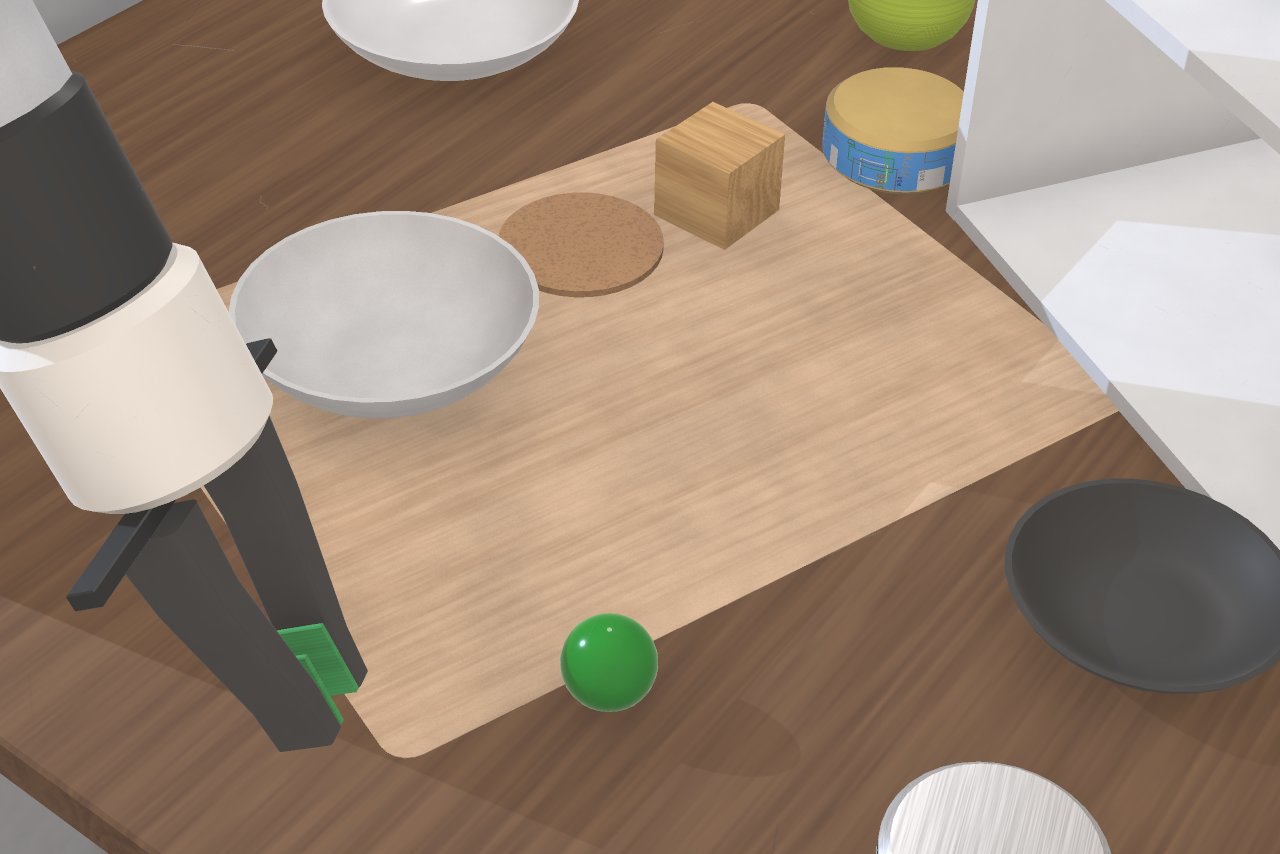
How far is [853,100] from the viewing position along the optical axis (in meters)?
1.04

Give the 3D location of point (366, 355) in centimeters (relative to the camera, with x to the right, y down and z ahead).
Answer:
(-13.6, -3.5, 91.5)

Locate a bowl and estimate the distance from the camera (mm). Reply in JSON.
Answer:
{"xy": [387, 311], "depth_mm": 940}

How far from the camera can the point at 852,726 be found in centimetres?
75.2

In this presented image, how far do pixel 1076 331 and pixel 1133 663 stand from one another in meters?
0.21

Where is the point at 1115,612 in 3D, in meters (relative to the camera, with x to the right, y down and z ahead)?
(0.205, 0.080, 0.795)

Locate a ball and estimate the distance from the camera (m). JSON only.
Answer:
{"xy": [609, 662], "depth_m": 0.729}

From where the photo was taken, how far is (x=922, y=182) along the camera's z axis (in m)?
1.02

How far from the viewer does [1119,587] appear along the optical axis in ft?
2.65

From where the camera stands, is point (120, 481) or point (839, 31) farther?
point (839, 31)

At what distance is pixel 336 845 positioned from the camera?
70.5 cm

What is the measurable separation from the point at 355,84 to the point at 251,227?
15.2 cm

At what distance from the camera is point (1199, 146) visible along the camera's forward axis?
104.8 cm

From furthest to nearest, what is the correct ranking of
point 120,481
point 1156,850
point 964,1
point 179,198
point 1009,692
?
point 964,1 → point 179,198 → point 1009,692 → point 1156,850 → point 120,481

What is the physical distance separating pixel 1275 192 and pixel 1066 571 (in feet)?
1.08

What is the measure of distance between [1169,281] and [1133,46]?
0.13 metres

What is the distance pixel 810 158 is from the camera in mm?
1057

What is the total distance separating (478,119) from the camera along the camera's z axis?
3.553 ft

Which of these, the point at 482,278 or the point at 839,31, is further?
the point at 839,31
